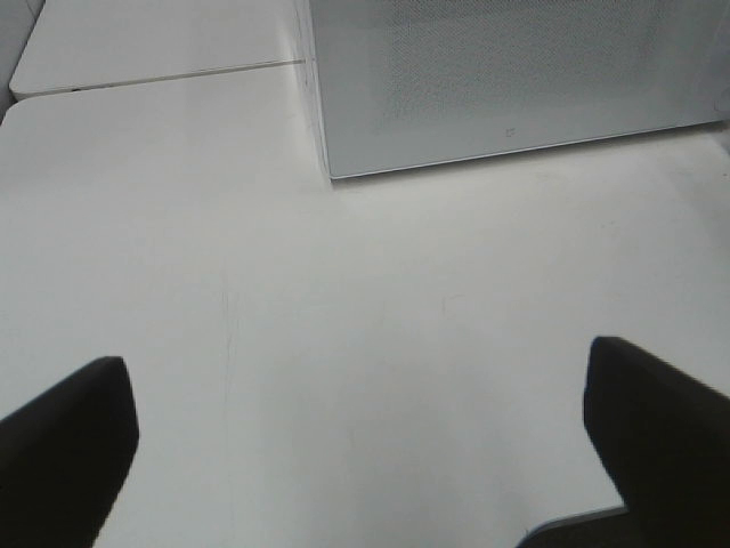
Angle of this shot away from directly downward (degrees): 39
